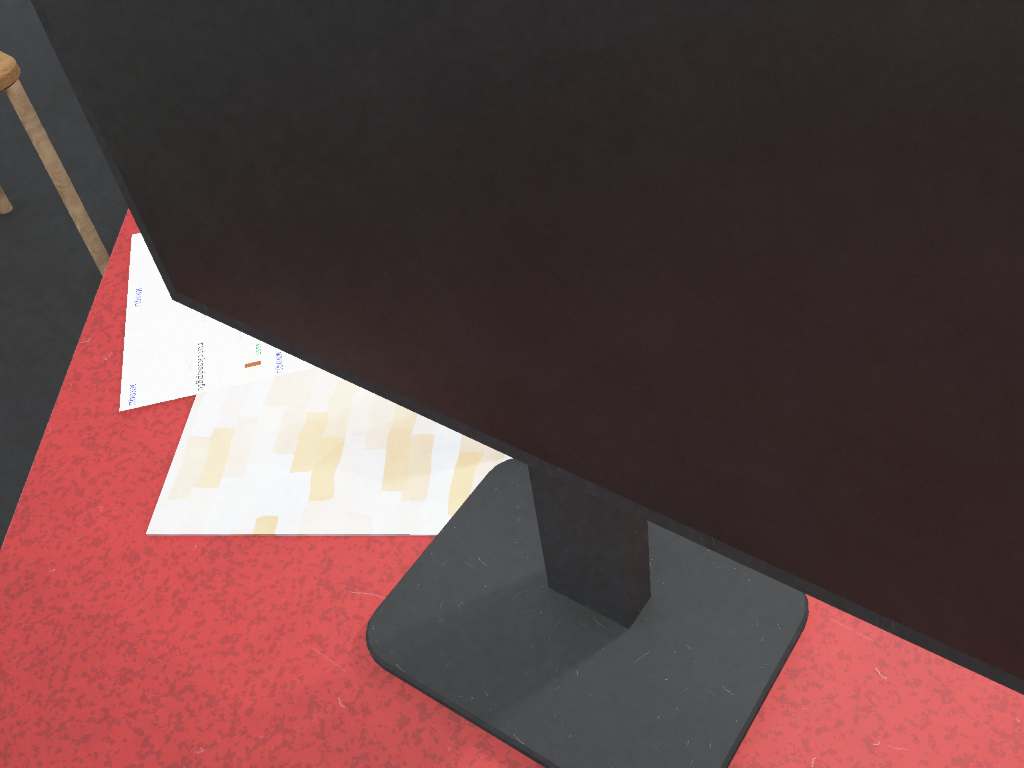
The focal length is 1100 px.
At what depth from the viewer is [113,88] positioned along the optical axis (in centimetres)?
52.7

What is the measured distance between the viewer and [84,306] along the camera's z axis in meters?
2.076

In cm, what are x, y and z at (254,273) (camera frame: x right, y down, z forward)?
(-13.5, -5.8, 57.3)

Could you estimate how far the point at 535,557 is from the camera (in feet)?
2.184

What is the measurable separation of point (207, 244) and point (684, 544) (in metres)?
0.325

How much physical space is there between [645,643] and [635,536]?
0.080 meters

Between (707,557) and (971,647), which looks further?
(707,557)

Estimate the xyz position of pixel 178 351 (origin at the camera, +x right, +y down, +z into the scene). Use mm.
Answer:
(-256, -25, 841)

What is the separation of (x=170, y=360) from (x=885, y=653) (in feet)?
1.791

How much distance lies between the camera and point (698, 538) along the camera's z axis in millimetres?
498

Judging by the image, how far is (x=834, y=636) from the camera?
24.45 inches

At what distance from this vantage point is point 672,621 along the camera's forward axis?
2.053 ft

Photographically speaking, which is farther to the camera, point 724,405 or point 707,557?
point 707,557

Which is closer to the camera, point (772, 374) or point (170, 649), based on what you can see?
point (772, 374)

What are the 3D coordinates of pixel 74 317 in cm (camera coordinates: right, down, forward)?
(-82.2, -12.5, 205.8)

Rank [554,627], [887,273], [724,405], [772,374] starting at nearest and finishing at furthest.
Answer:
[887,273]
[772,374]
[724,405]
[554,627]

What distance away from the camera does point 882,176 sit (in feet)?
1.015

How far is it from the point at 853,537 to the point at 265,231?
1.007ft

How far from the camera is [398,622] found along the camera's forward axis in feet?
2.121

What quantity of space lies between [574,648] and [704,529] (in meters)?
0.166

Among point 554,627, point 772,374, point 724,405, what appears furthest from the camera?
point 554,627

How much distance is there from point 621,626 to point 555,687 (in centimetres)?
5.3

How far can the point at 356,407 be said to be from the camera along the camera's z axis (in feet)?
2.559
